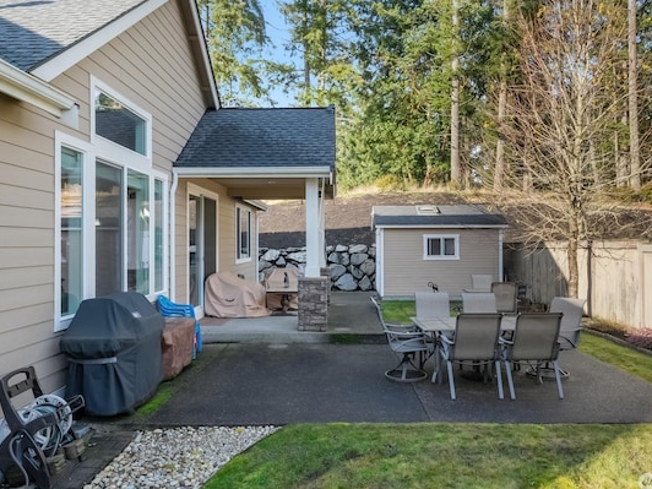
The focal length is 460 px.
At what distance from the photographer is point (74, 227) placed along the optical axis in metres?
4.76

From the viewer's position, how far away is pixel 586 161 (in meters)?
9.58

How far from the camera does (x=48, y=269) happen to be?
4272 millimetres

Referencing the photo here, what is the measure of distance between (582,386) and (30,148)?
624 cm

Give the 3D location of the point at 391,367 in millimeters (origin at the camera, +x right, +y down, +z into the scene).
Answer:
(890, 1658, 6212)

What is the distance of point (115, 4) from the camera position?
5942mm

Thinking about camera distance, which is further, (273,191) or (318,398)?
(273,191)

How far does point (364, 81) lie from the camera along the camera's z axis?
938 inches

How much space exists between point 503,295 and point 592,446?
645 centimetres

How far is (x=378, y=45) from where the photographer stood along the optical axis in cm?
2362

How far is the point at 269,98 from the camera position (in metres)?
23.4

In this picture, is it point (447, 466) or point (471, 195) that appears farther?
point (471, 195)

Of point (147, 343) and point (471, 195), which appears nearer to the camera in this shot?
point (147, 343)

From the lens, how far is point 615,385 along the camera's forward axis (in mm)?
5341

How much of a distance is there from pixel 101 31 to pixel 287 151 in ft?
11.8

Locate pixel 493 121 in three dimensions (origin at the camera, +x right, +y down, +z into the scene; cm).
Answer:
(420, -307, 1142)

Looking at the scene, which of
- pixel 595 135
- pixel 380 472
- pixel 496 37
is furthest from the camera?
pixel 496 37

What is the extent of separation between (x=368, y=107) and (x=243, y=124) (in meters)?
16.0

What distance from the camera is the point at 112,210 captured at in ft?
18.3

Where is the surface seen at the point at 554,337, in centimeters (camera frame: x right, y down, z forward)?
(252, 103, 502)

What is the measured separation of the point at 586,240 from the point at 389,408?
24.8 ft

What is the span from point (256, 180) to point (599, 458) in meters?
7.06

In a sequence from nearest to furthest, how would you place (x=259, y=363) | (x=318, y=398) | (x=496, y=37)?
(x=318, y=398) → (x=259, y=363) → (x=496, y=37)
